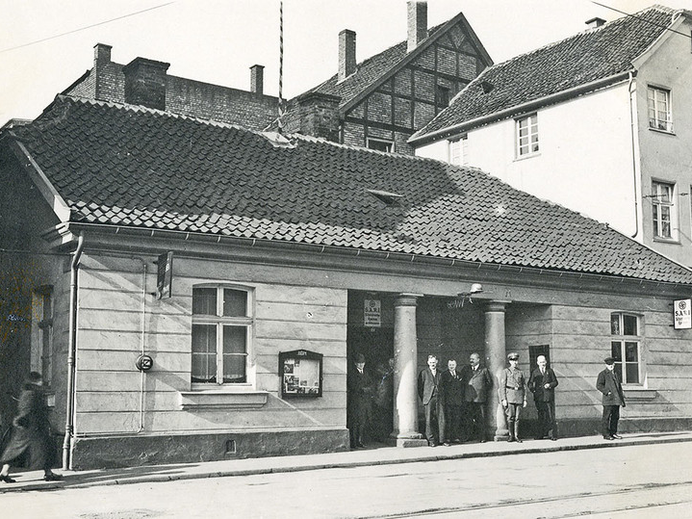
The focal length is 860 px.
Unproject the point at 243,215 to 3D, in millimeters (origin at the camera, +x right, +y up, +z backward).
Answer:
(-1942, 835, -16230)

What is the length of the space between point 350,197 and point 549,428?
6.82 m

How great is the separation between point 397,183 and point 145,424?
30.1 ft

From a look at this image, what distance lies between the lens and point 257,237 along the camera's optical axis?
15.6 m

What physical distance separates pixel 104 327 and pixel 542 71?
63.5 ft

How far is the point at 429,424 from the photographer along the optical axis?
1772 centimetres

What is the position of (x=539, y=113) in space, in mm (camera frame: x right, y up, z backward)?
(6091, 4606, -27207)

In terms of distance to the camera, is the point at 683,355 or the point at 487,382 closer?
the point at 487,382

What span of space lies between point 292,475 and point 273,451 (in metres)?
2.43

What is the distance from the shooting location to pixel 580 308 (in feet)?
67.1

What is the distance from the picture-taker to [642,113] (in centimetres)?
2450

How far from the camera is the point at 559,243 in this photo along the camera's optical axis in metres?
21.2

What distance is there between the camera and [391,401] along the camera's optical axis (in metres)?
18.4

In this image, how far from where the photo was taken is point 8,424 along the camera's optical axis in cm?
1565

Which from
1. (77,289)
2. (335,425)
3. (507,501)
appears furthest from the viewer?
(335,425)

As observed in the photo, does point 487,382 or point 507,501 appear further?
point 487,382

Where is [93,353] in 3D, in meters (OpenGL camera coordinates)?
(-4.14, -1.55, -14.10)

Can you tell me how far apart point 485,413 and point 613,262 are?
5319mm

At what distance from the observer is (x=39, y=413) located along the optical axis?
512 inches

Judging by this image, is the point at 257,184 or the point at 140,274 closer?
the point at 140,274

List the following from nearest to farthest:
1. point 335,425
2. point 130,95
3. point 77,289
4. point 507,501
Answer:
point 507,501 < point 77,289 < point 335,425 < point 130,95

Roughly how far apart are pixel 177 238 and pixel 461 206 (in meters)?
8.34

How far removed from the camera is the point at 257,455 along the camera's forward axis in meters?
15.5
